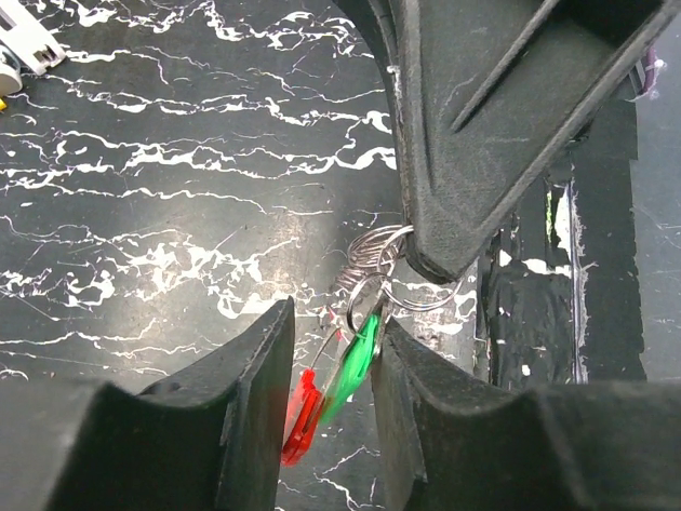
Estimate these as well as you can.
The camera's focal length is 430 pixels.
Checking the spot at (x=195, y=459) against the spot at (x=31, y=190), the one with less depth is the spot at (x=195, y=459).
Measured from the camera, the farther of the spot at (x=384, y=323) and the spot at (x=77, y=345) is the spot at (x=77, y=345).
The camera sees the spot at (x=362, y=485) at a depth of 31.5 cm.
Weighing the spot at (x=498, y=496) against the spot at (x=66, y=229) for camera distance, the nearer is the spot at (x=498, y=496).
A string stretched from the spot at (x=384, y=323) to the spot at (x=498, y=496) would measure 8.7 cm.
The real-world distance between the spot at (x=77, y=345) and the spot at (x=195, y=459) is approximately 35.7 cm.
